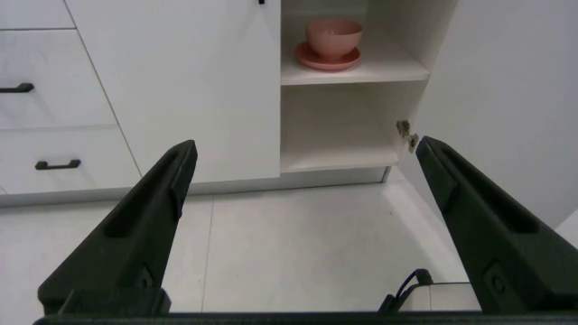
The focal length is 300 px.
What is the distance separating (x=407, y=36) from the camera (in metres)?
0.82

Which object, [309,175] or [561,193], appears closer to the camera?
[561,193]

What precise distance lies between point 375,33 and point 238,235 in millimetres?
741

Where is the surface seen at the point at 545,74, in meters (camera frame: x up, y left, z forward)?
(0.154, -0.429, 0.485)

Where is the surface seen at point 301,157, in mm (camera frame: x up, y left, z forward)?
(30, -42, 921)

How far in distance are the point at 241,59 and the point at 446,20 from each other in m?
0.47

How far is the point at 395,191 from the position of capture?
0.98 metres

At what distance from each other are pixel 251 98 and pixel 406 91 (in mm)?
445

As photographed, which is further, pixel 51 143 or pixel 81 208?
pixel 81 208

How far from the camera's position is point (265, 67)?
65.6 cm

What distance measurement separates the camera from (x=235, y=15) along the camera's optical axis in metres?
0.58

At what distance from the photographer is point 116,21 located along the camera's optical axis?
22.03 inches

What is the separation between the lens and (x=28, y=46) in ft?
1.89

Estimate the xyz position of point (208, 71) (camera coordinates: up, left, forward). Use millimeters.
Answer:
(209, 173, 645)

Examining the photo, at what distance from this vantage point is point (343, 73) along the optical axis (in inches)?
28.44

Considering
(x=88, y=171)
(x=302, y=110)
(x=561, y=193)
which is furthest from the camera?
(x=302, y=110)

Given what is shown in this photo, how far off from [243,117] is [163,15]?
271mm

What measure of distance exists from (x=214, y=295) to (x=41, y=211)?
630mm

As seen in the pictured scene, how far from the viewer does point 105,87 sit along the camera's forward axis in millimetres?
641

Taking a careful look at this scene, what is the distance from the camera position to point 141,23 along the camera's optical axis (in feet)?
1.86

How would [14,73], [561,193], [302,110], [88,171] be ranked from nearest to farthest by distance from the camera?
1. [561,193]
2. [14,73]
3. [88,171]
4. [302,110]

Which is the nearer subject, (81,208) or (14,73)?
(14,73)

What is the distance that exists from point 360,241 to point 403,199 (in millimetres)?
224
